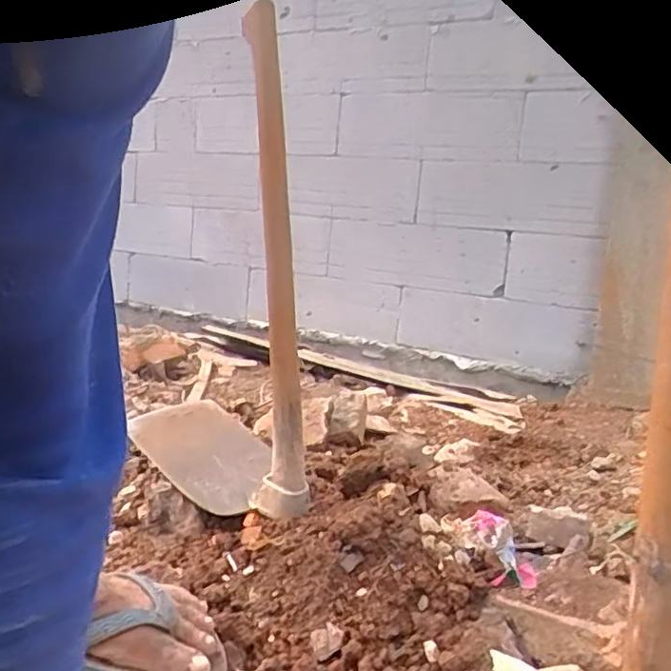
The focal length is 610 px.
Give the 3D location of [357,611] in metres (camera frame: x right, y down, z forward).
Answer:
(0.023, 0.285, 0.636)

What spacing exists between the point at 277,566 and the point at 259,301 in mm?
1877

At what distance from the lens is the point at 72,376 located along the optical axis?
0.885ft

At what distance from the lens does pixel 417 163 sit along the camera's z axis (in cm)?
224.2

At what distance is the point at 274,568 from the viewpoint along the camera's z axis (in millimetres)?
678

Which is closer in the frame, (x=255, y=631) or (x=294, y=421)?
(x=255, y=631)

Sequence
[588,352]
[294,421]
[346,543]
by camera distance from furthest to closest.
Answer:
[588,352] > [294,421] > [346,543]

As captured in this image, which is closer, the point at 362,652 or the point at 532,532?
the point at 362,652

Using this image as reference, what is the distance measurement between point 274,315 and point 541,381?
4.795 feet

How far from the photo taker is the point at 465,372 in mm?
2123

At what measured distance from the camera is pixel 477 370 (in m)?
2.113

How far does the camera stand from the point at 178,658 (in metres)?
0.528

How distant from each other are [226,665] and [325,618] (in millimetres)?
109

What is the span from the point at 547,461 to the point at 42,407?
1135 millimetres

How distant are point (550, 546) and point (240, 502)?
1.463 ft

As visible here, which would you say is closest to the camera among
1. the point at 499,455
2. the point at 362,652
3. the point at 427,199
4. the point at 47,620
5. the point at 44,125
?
the point at 44,125

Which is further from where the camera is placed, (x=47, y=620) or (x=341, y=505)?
(x=341, y=505)

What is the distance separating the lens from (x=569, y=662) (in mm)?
593

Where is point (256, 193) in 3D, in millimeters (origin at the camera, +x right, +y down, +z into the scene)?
(-334, -600, 2586)

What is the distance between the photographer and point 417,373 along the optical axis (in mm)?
2179

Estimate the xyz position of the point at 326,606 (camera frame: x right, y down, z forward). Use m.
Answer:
(-0.009, 0.279, 0.634)

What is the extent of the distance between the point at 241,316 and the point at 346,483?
1.789 m

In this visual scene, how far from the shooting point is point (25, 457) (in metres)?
0.245
